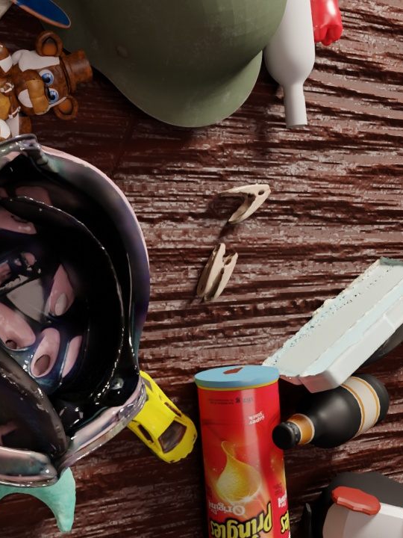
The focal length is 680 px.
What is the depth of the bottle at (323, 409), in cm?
66.9
